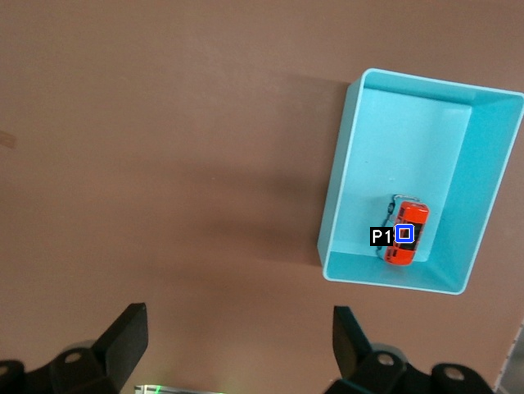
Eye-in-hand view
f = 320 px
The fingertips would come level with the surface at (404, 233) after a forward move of 37 centimetres.
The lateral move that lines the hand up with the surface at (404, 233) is 25 centimetres right.
